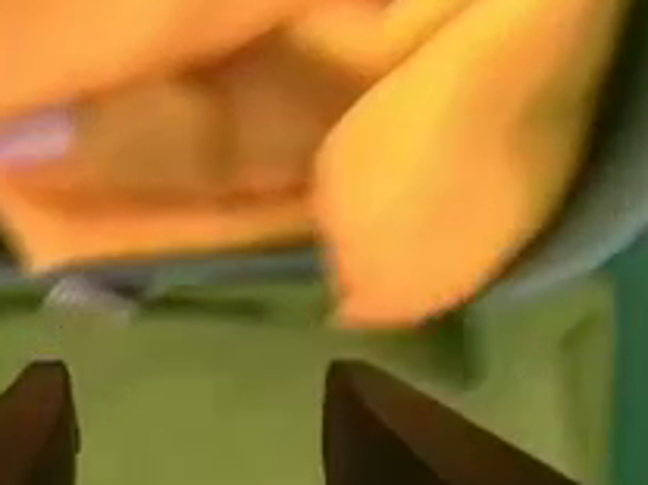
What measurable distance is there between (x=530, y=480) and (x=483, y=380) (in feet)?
0.656

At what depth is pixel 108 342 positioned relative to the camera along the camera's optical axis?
11.45 inches

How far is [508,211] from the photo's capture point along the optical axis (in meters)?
0.195

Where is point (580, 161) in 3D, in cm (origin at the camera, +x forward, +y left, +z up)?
(20.9, -4.8, 1.6)

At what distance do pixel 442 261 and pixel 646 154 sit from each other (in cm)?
4.1

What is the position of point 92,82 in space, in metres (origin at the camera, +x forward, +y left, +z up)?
(0.188, 0.044, 0.030)

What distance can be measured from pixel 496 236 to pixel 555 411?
0.106 metres

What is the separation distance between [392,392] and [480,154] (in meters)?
0.099

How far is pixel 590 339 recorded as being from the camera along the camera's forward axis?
0.291m

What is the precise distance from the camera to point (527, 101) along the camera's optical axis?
192mm

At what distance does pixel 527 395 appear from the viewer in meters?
0.281

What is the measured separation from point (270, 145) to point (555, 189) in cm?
6.0

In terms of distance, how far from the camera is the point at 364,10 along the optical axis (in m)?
0.189

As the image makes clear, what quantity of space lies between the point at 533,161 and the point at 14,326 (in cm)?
16.8

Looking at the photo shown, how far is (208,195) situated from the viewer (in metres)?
0.239

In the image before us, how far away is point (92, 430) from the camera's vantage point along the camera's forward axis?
0.975ft

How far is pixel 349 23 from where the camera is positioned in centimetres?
18.9

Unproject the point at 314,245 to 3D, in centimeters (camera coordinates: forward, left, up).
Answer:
(24.6, 0.3, -0.1)
